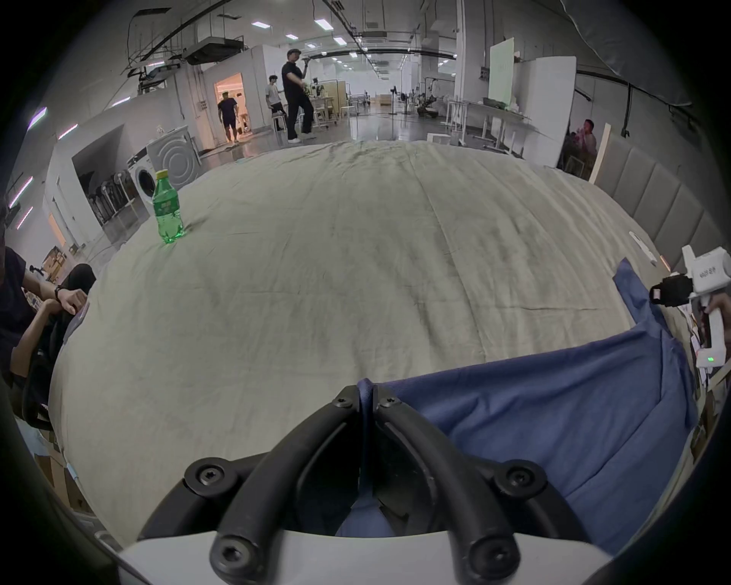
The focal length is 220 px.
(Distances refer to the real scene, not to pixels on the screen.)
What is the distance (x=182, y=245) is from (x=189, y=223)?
107mm

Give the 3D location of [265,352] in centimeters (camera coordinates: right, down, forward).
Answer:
(-9.8, 5.8, 19.3)

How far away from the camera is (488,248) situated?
280mm

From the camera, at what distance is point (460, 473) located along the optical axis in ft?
0.143

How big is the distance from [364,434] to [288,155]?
87.8 centimetres

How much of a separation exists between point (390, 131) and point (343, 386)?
4.476m

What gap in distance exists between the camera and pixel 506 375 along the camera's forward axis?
14.4cm

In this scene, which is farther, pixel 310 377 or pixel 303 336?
pixel 303 336

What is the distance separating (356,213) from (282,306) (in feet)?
0.669

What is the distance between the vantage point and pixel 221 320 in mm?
218

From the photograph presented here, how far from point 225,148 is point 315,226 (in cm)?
644.9

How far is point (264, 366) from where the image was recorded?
183mm

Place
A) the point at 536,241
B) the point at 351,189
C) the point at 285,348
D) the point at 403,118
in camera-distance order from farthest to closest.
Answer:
the point at 403,118
the point at 351,189
the point at 536,241
the point at 285,348

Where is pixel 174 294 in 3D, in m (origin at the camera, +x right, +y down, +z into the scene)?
(-0.296, 0.002, 0.250)

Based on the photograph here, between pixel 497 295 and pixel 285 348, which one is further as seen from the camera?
pixel 497 295

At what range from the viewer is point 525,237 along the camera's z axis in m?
0.300

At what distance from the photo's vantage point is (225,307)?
22.9cm

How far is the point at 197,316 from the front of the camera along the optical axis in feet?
0.729

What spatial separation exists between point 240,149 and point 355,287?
5522 millimetres

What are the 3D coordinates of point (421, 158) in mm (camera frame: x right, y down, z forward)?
(168, -408, 562)

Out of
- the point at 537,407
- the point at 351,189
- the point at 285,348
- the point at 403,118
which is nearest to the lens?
the point at 537,407

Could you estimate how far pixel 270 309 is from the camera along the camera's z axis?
22.6 centimetres

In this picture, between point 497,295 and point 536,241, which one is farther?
point 536,241
